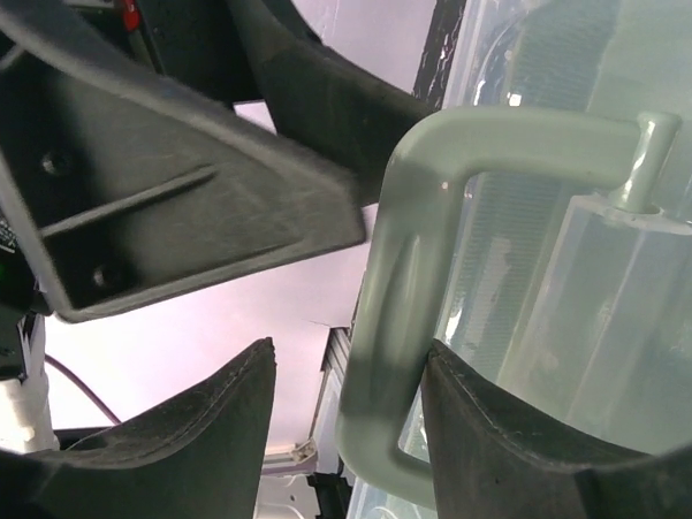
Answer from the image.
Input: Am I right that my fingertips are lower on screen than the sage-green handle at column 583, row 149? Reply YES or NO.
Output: YES
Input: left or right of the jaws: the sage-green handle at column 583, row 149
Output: Right
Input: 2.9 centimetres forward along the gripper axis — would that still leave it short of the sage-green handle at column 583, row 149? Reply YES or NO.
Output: NO
